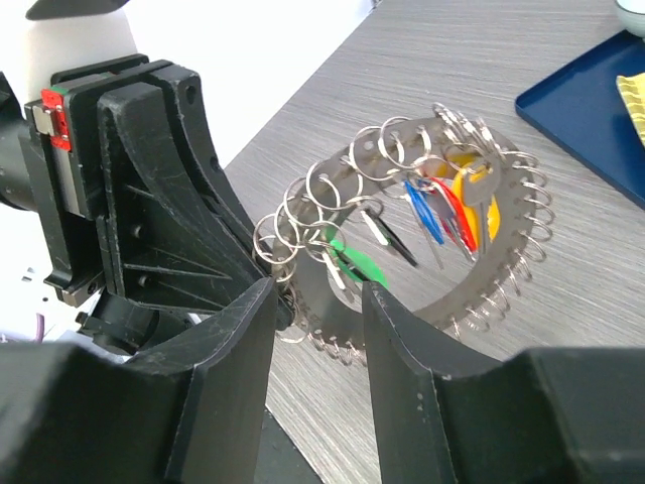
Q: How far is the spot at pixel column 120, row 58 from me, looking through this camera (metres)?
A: 0.155
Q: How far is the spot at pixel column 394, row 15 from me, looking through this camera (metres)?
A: 0.754
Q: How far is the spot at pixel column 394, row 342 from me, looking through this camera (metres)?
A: 0.085
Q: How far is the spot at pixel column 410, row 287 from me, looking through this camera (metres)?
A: 0.436
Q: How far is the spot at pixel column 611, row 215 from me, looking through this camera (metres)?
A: 0.378
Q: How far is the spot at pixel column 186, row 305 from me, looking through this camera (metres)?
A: 0.190
